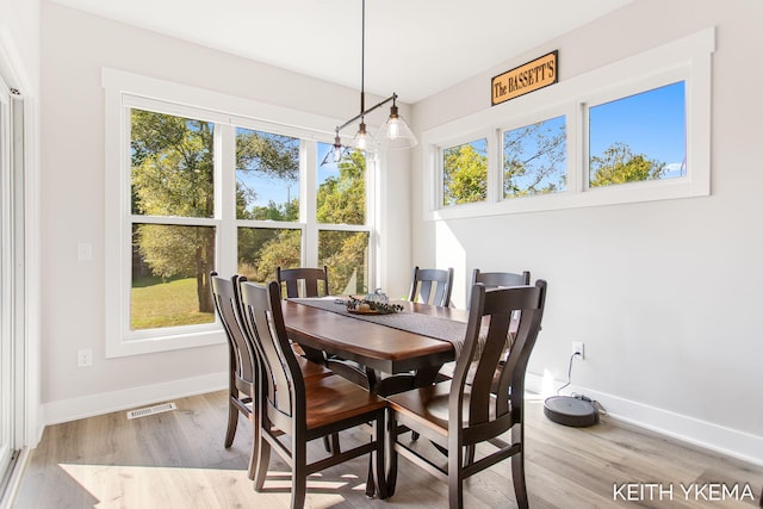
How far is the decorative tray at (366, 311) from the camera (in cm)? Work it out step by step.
Edges: (347, 312), (381, 313)
Physical span ≈ 18.5 cm
Apparent span = sqrt((381 - 347)^2 + (313 - 312)^2) = 34 px
Focal length ≈ 410 px
Distance = focal length * physical span / apparent span = 410 * 18.5 / 34 = 223.1 cm
